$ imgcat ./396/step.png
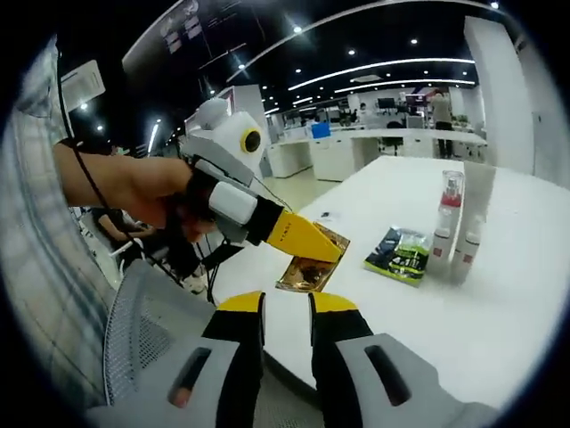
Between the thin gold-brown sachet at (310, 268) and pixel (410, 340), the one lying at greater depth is pixel (410, 340).
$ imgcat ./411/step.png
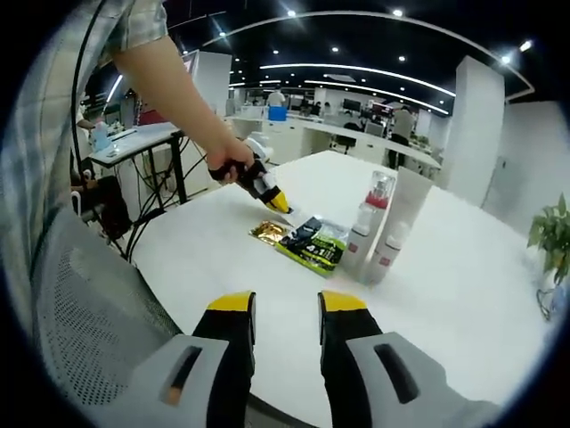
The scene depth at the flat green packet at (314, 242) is 363 mm.
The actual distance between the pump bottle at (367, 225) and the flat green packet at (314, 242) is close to 128 mm.
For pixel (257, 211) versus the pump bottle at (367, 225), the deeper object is pixel (257, 211).
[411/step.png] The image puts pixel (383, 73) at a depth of 3554 mm.
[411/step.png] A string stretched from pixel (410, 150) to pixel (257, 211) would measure 2863 mm.
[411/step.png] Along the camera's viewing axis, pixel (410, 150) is 2326 mm out.
